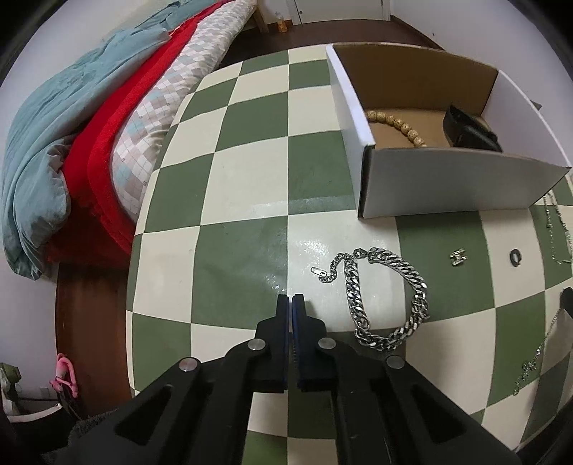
larger camera distance the spot at column 180, row 107 or the spot at column 394, row 200: the spot at column 180, row 107
the spot at column 320, row 248 depth: 0.141 m
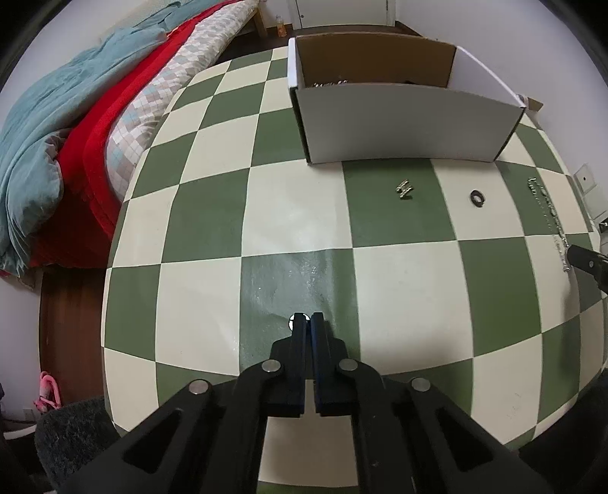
the spot at column 381, row 209 depth: 0.151 m
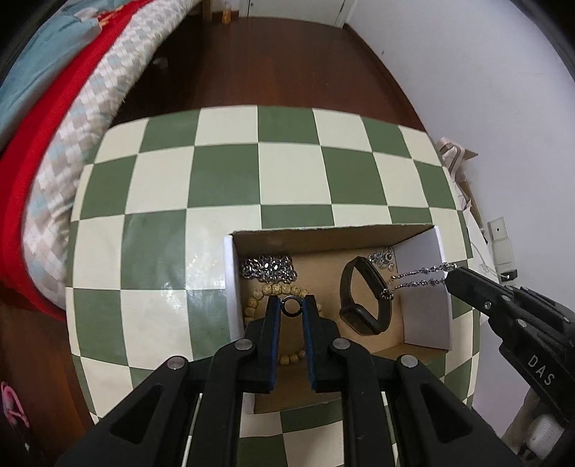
the spot at column 130, row 329 depth: 0.160 m
